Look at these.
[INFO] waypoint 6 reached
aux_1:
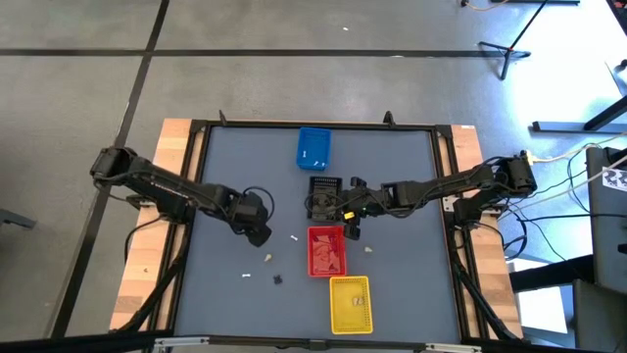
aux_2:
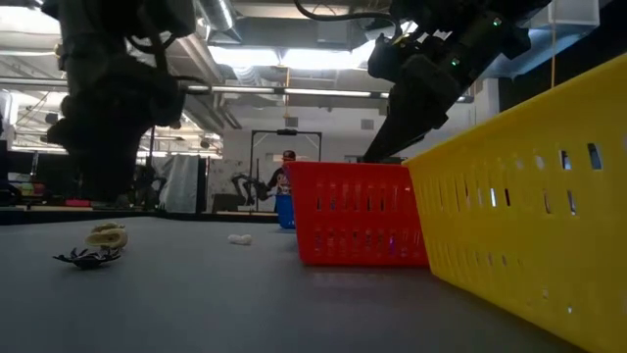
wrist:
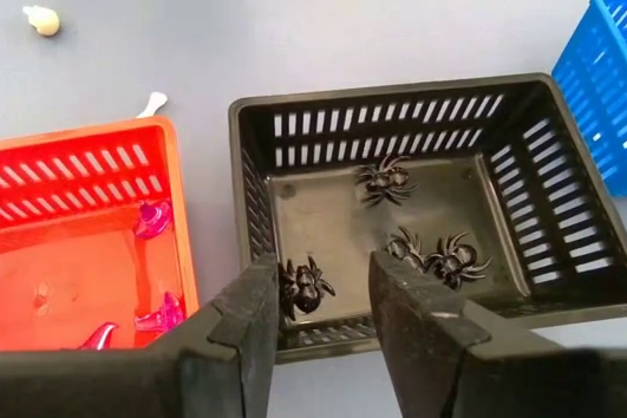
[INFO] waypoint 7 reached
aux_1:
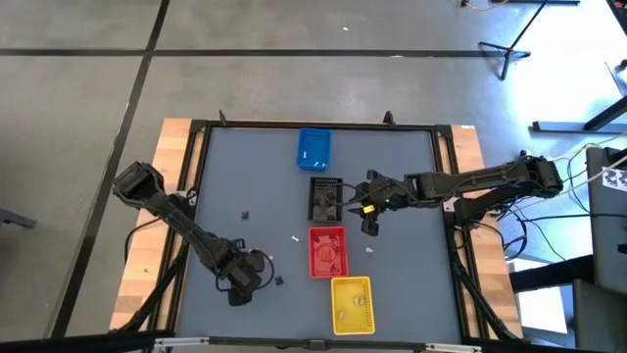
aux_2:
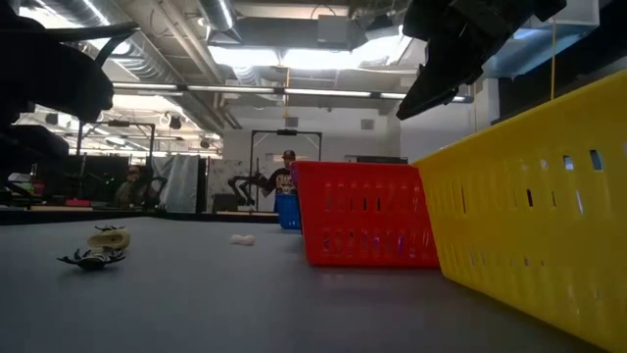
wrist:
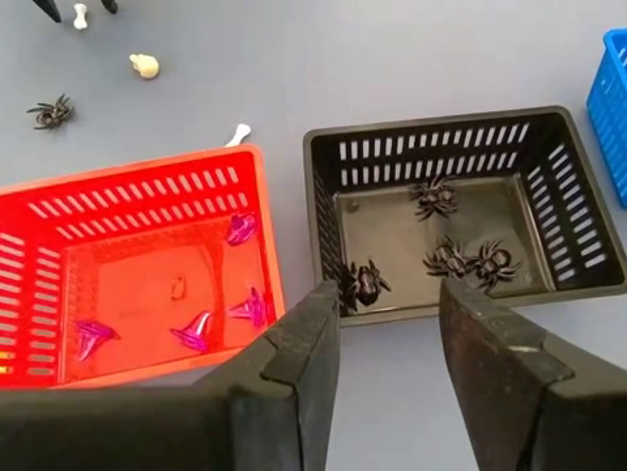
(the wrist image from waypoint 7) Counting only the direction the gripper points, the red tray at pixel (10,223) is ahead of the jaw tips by 12.5 cm.
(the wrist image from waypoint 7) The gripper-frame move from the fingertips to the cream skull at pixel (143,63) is 16.4 cm left, 6.7 cm up and 24.7 cm forward.
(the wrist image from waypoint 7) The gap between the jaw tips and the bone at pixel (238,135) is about 22.8 cm.
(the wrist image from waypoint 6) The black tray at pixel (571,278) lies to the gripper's right.
